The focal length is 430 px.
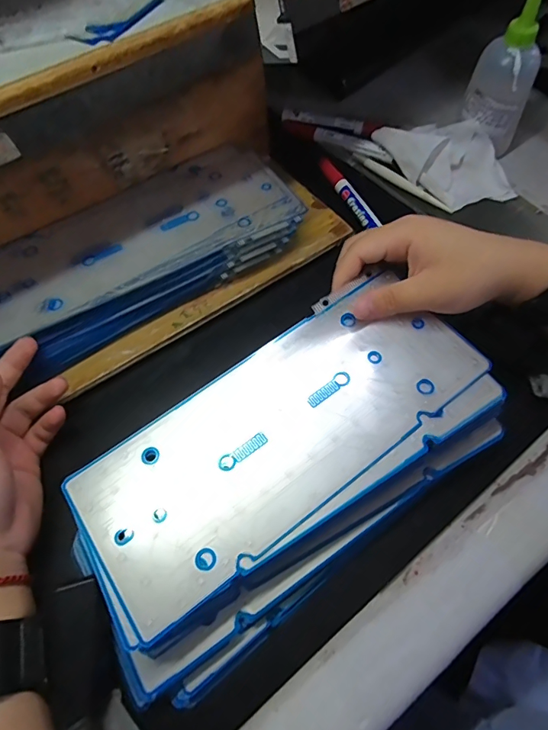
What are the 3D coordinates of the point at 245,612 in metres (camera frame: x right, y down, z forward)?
(-0.018, 0.155, 0.269)

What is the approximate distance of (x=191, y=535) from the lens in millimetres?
259

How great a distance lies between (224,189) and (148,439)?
0.816 ft

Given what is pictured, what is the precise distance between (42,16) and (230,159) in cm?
19.8

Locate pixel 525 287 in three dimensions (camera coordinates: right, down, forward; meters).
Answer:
(0.176, -0.054, 0.299)

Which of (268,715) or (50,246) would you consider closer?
(268,715)

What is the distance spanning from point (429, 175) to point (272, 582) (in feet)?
1.40

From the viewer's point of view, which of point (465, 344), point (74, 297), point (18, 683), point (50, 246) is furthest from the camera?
point (50, 246)

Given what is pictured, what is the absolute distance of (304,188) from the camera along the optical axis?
1.517 ft

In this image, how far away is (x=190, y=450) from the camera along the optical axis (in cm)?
28.3

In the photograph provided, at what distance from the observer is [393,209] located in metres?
0.47

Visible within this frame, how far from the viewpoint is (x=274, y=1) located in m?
0.27

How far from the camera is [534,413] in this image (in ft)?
1.16

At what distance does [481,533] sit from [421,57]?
62.5cm

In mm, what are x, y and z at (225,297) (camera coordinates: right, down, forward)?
(-45, -63, 396)

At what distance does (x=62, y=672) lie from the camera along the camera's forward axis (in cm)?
25.0

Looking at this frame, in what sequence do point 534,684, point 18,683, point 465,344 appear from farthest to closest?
point 534,684
point 465,344
point 18,683

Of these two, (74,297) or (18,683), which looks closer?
(18,683)

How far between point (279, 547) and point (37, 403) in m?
0.21

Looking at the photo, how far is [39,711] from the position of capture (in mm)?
241

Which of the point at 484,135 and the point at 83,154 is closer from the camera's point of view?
the point at 83,154

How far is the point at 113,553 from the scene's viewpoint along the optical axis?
0.841 feet

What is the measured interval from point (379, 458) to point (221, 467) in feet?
0.34
